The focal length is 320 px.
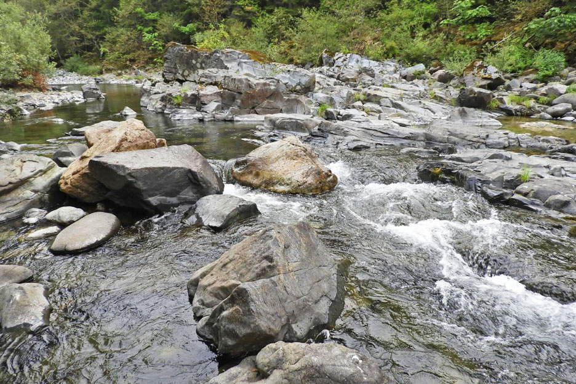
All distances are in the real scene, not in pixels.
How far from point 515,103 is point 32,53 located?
103 feet

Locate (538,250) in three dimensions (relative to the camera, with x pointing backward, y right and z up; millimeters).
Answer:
(-4730, 3656, -854)

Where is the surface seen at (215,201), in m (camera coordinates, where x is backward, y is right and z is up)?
(-5.98, -1.34, -0.17)

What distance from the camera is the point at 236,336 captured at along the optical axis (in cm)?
283

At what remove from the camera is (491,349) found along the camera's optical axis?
10.2 ft

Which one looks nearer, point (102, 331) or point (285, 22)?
point (102, 331)

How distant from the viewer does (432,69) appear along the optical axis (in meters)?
23.4

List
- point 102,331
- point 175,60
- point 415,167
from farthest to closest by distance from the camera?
1. point 175,60
2. point 415,167
3. point 102,331

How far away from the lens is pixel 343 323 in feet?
11.2

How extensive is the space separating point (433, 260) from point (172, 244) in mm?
3914

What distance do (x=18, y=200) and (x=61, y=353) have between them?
434 centimetres

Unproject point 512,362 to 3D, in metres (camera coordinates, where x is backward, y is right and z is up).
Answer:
(-2.96, 2.06, -1.56)

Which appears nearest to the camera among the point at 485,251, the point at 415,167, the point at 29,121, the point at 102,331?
the point at 102,331

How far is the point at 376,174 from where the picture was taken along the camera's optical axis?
8.17 m

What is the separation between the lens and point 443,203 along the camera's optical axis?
644cm

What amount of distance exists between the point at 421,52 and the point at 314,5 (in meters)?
17.0

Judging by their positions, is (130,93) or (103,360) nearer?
(103,360)

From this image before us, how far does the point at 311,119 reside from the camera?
13117 millimetres

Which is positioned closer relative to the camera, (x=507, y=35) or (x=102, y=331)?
(x=102, y=331)

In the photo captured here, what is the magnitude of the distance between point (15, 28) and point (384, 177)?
1097 inches

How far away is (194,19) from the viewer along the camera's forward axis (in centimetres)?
4456

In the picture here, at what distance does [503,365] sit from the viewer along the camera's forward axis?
2926 mm

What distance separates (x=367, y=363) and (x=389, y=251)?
101 inches
